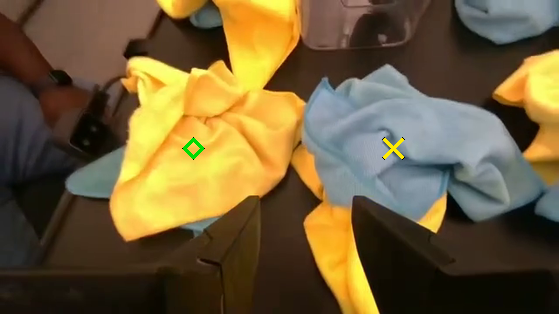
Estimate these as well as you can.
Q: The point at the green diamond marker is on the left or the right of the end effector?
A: Should be left.
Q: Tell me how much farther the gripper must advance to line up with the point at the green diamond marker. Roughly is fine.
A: Approx. 0.17 meters.
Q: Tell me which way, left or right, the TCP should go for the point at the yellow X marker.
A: Pretty sure it's right.
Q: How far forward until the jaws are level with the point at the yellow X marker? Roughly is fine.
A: About 0.15 meters.
